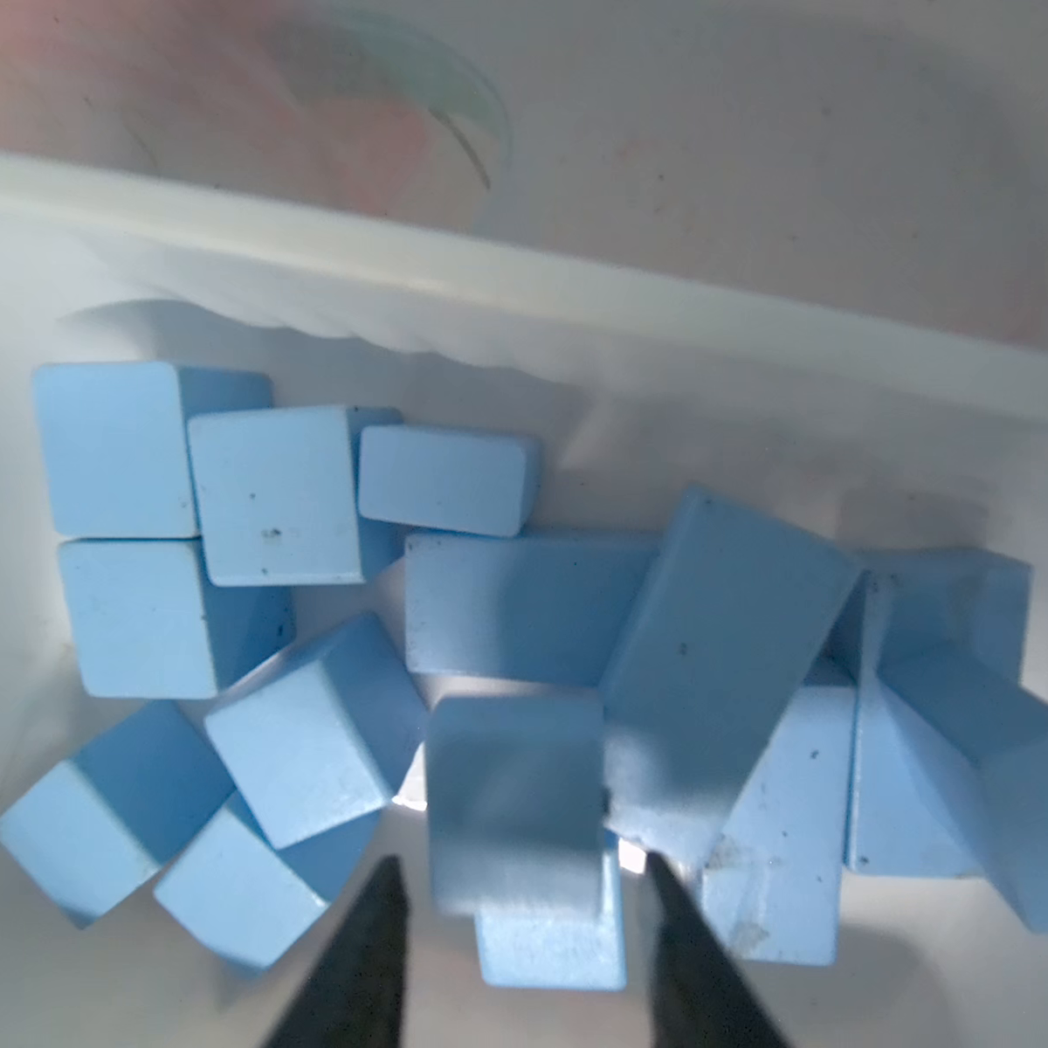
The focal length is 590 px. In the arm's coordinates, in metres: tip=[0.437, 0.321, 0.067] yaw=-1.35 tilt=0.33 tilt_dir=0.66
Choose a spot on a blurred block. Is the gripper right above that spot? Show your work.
Blurred block: at (514, 800)
Going straight down, the gripper lands at: (518, 846)
Offset right in the image ~ 0.000 m
Offset up in the image ~ 0.007 m
Image right, in the arm's axes = (cos(yaw), sin(yaw)) = (cos(-1.35), sin(-1.35)) = (0.219, -0.976)
Image up, in the arm's axes = (-sin(yaw), cos(yaw)) = (0.976, 0.219)
Move = offset right * image right + offset up * image up = 0.000 * (0.219, -0.976) + 0.007 * (0.976, 0.219) = (0.007, 0.002) m
New position = tip + move = (0.437, 0.321) + (0.007, 0.002) = (0.444, 0.323) m
Distance to move = sqrt(0.007**2 + 0.002**2) = 0.007 m
Lined up (within 0.02 m)? 0.007 < 0.02, so yes
